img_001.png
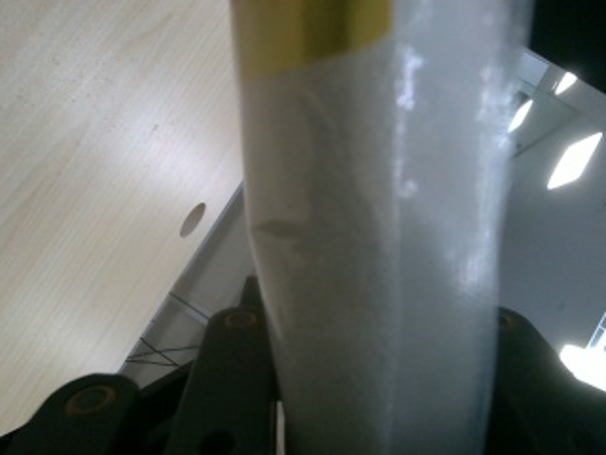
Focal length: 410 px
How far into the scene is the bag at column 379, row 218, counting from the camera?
approximately 60 millimeters
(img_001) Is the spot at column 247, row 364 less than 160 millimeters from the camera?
yes
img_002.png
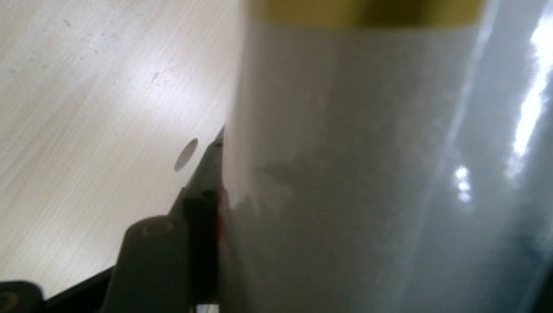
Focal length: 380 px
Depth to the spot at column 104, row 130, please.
approximately 288 millimeters
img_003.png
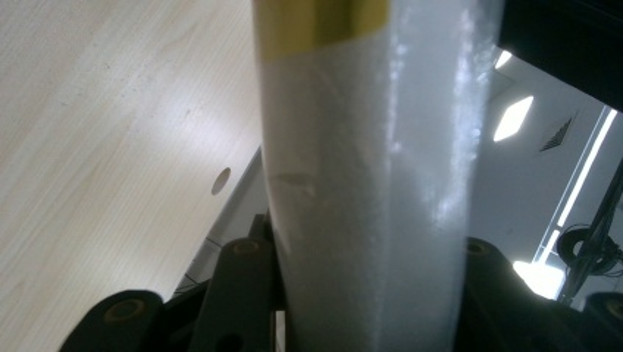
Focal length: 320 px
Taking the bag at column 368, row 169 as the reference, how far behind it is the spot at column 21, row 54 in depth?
approximately 99 millimeters
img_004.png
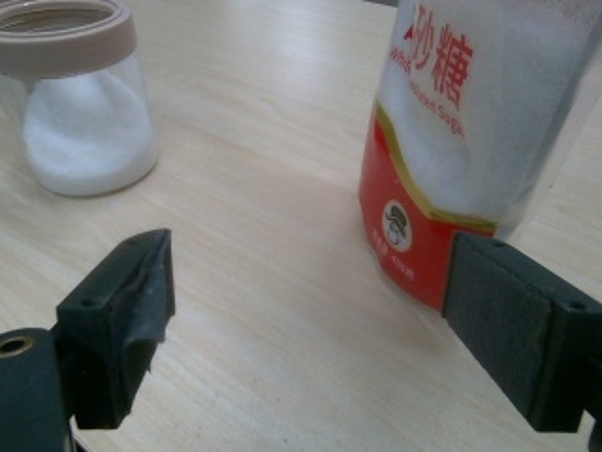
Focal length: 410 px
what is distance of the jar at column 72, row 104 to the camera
approximately 202 millimeters
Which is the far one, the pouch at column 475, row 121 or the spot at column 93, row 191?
the spot at column 93, row 191
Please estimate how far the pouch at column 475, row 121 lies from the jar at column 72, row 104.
approximately 188 millimeters
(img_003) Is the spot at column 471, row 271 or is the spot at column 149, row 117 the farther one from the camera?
the spot at column 149, row 117
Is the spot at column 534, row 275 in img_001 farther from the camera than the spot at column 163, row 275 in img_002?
yes
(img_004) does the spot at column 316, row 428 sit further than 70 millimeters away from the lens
yes
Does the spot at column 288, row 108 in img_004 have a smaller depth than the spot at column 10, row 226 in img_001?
no
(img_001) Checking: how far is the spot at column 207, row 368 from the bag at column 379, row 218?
approximately 36 millimeters
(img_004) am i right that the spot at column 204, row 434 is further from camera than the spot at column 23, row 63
no
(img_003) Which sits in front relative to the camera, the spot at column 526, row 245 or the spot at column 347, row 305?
the spot at column 347, row 305
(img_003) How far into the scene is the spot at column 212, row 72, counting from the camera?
approximately 325 millimeters
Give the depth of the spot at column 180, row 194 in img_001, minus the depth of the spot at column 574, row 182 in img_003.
-1991 millimeters
